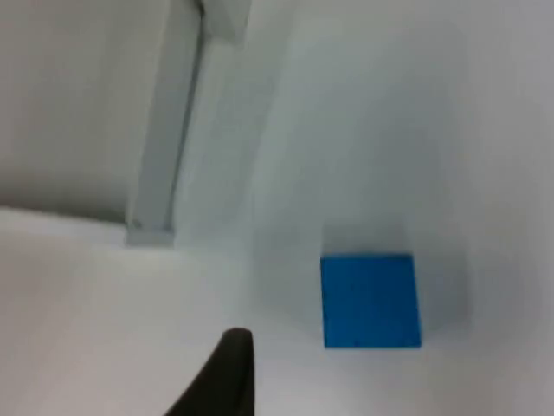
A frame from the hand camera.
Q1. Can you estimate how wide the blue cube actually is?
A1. 4.6 cm

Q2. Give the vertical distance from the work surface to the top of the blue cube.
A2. 4.7 cm

